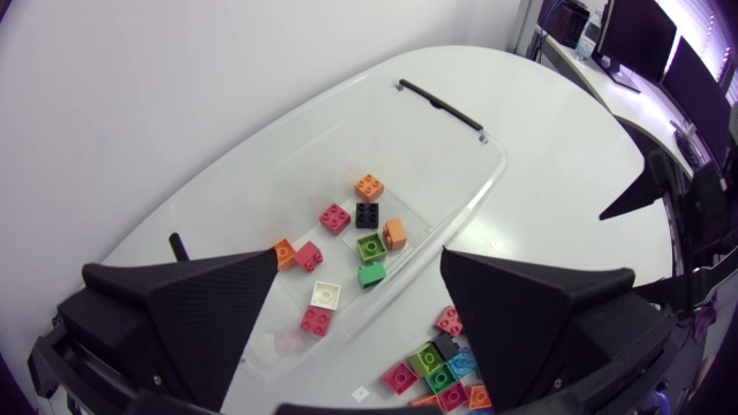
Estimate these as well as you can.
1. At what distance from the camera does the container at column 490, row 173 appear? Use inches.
About 8.1 inches.
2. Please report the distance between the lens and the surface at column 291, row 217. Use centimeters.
About 32.6 centimeters.
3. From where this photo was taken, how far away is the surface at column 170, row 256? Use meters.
About 0.346 meters.
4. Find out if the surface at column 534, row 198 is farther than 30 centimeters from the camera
Yes.
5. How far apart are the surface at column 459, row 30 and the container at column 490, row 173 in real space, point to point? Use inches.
About 33.8 inches.
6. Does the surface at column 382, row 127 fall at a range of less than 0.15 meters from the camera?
No.
